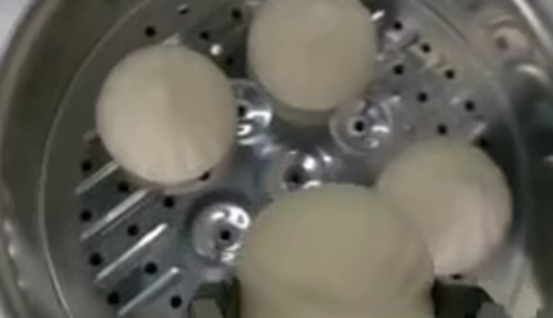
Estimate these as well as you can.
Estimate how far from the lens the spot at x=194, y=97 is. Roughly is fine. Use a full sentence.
The spot at x=194, y=97 is at a depth of 31 centimetres.
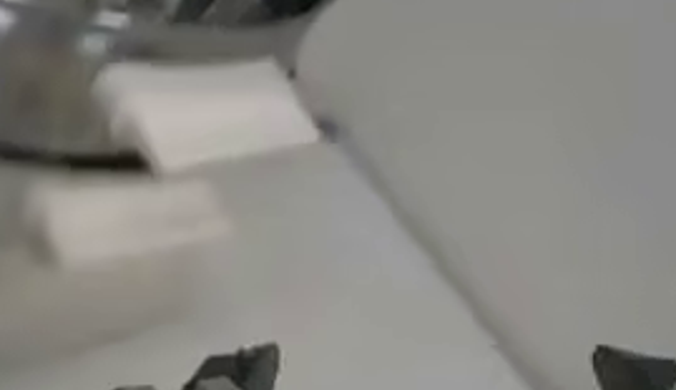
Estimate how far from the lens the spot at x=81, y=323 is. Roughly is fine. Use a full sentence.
The spot at x=81, y=323 is at a depth of 43 centimetres.
